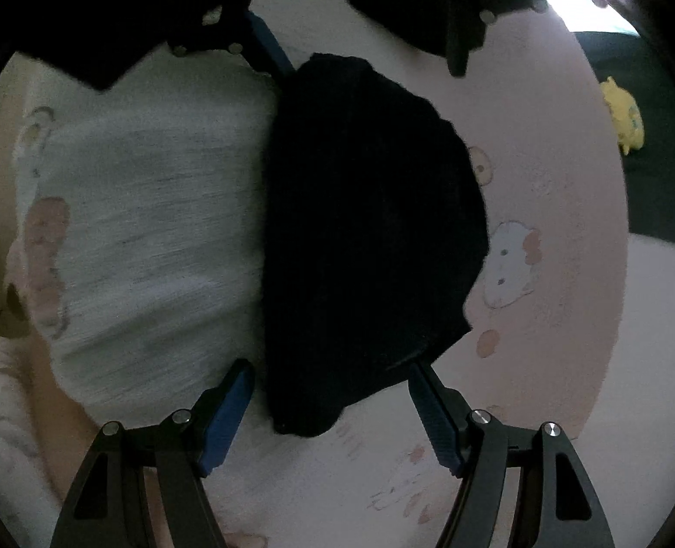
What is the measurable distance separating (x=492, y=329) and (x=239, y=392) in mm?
509

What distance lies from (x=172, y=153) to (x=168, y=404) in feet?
0.336

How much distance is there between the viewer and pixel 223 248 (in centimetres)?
10.9

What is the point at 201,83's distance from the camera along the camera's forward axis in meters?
0.090

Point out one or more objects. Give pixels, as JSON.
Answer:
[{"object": "yellow toy", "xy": [624, 115]}]

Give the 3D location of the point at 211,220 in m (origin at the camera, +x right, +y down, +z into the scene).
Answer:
(-0.053, -0.023, 0.104)

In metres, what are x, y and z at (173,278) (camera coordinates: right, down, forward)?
(-0.064, 0.001, 0.091)

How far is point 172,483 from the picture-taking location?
4.1 cm

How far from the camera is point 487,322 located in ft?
1.496

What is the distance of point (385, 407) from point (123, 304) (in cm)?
21.9

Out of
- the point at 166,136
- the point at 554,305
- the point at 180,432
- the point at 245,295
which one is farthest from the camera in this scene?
the point at 554,305

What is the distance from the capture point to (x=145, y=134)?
0.246ft

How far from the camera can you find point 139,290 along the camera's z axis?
0.079 m

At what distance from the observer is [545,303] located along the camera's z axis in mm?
446

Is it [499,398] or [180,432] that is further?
[499,398]

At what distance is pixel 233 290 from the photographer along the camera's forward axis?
0.372 ft

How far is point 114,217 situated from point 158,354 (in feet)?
0.181

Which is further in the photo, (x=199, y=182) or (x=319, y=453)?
(x=319, y=453)
